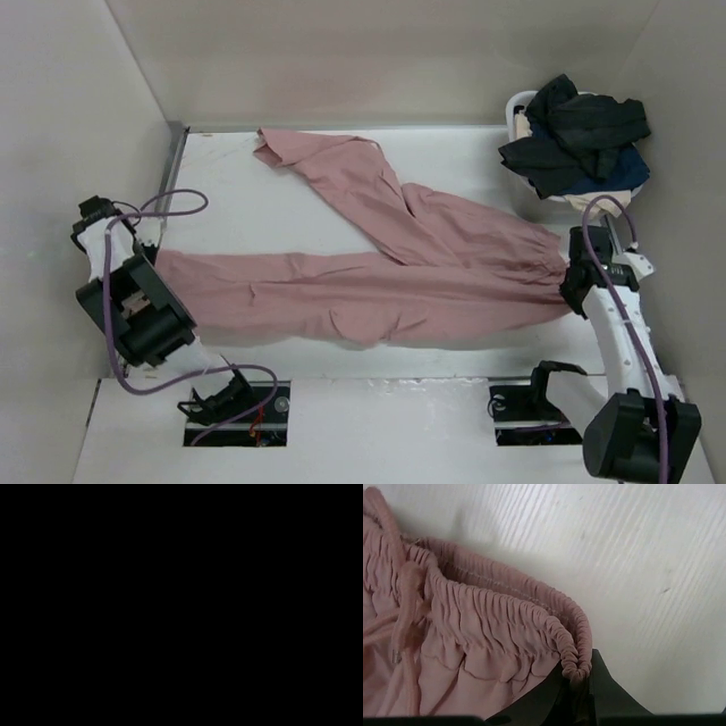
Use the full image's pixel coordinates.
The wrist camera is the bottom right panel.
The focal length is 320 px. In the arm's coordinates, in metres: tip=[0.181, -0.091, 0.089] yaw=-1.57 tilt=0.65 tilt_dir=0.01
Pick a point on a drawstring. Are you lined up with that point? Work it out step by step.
Drawstring: at (407, 592)
Going straight down, the gripper lands at: (582, 658)
Gap right in the image ≈ -0.099 m
Gap up in the image ≈ 0.027 m
Image right, in the arm's axes = (cos(yaw), sin(yaw)) = (cos(-1.57), sin(-1.57)) = (0.001, -1.000)
Image up, in the arm's axes = (-sin(yaw), cos(yaw)) = (1.000, 0.001)
Move = gap right × image right + gap up × image up = -0.099 × (0.001, -1.000) + 0.027 × (1.000, 0.001) = (0.027, 0.099) m
Target = tip + move = (0.181, -0.091) + (0.027, 0.099) = (0.208, 0.008) m
Length of the move = √(0.027² + 0.099²) = 0.103 m
Lined up (within 0.02 m)? 0.103 ≥ 0.02, so no
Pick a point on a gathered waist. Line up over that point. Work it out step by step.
Gathered waist: at (456, 636)
Going straight down, the gripper lands at: (582, 658)
Gap right in the image ≈ -0.076 m
Gap up in the image ≈ 0.000 m
Image right, in the arm's axes = (cos(yaw), sin(yaw)) = (cos(-1.57), sin(-1.57)) = (0.001, -1.000)
Image up, in the arm's axes = (-sin(yaw), cos(yaw)) = (1.000, 0.001)
Move = gap right × image right + gap up × image up = -0.076 × (0.001, -1.000) + 0.000 × (1.000, 0.001) = (0.000, 0.076) m
Target = tip + move = (0.181, -0.091) + (0.000, 0.076) = (0.181, -0.015) m
Length of the move = √(0.000² + 0.076²) = 0.076 m
Lined up before the move (within 0.02 m)? 0.076 ≥ 0.02, so no
